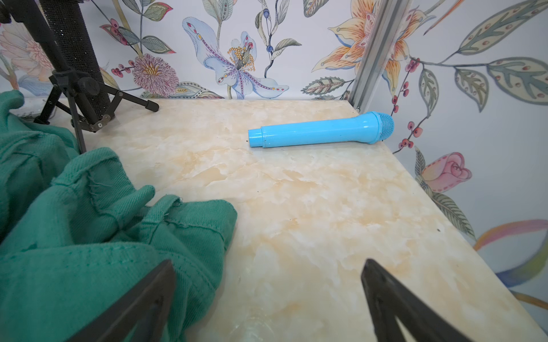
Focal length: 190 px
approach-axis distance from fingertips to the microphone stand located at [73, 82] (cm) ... 19.5
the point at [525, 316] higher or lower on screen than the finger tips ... lower
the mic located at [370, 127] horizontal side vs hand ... right
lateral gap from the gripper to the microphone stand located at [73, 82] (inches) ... left by 9.8
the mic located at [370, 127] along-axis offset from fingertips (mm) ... 229
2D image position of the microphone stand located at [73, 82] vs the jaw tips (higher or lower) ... higher
